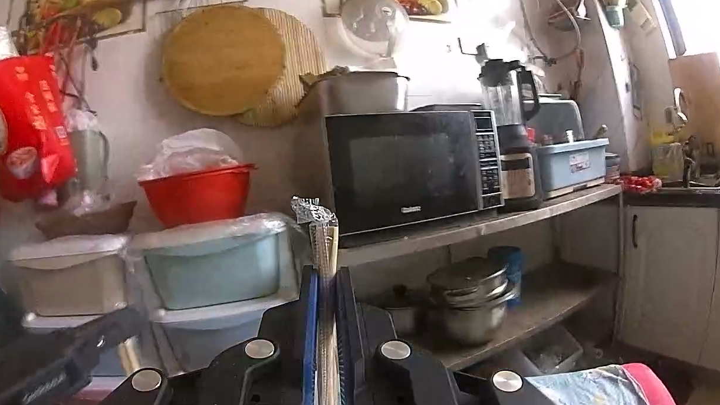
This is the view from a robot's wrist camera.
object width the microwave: 25 centimeters
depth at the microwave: 79 centimeters
